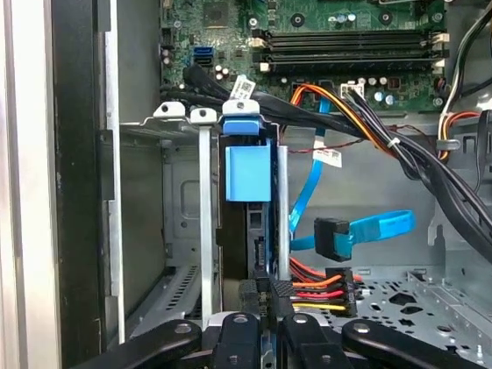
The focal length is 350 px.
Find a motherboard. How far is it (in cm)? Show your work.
Pixel: (283, 17)
Opposite edges: (161, 30), (444, 30)
Apparent size = 444 - 161 = 283 px
Actual size ~ 23.8 cm
Depth = focal length * actual size / apparent size = 350 * 23.8 / 283 = 29.4 cm
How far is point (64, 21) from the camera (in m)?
0.15
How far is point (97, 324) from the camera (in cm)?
15.3
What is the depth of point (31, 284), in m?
0.34
